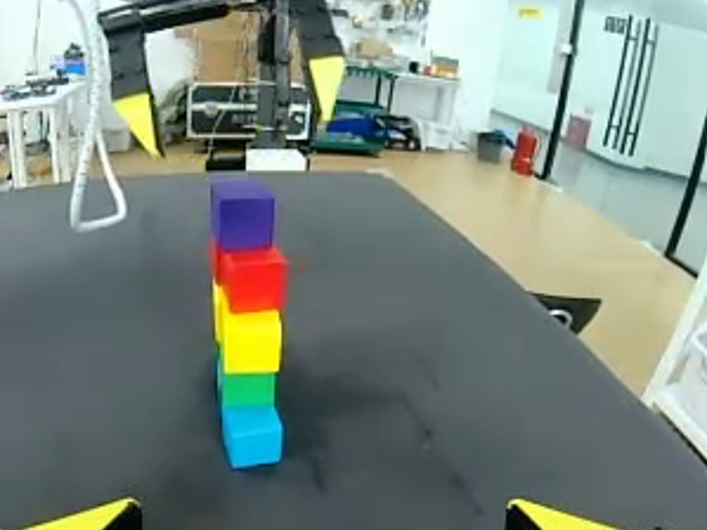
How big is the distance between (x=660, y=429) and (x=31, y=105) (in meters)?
2.460

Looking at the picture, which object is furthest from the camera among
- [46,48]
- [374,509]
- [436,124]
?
[436,124]

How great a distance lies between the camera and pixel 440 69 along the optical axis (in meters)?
4.813

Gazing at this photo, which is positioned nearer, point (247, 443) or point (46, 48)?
point (247, 443)

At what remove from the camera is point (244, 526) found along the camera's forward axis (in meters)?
0.235

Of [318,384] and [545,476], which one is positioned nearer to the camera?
[545,476]

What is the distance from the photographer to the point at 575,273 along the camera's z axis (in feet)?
8.829

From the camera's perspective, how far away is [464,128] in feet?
17.301

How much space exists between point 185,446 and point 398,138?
4.746 metres

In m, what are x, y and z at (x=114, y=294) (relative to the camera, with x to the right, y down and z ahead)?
(-0.222, 0.023, 0.428)

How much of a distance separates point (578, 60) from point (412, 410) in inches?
188.34

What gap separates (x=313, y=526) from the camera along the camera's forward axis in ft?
0.796

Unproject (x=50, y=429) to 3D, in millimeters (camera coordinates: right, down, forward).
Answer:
(-199, 102, 270)

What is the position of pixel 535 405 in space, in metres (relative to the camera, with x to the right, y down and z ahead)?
(0.143, 0.106, 0.360)

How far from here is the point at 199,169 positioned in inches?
136.68

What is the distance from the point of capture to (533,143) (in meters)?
4.640

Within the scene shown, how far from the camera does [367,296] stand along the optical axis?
1.579 feet

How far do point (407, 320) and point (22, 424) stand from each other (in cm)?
33.0

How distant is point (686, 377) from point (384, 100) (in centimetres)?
405.9

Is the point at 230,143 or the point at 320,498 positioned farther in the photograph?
the point at 230,143

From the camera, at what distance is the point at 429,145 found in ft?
16.547

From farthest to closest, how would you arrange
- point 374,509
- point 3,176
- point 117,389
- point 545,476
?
point 3,176 → point 117,389 → point 545,476 → point 374,509

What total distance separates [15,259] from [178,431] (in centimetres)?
34.2
